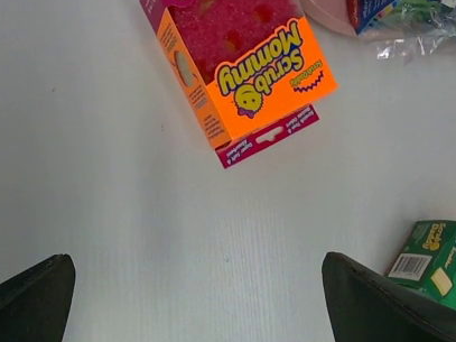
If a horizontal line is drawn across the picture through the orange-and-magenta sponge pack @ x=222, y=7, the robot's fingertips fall below it.
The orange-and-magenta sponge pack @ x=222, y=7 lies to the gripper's right.
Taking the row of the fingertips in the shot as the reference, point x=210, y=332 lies below it.
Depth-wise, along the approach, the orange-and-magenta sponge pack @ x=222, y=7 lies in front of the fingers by 23.9 centimeters.
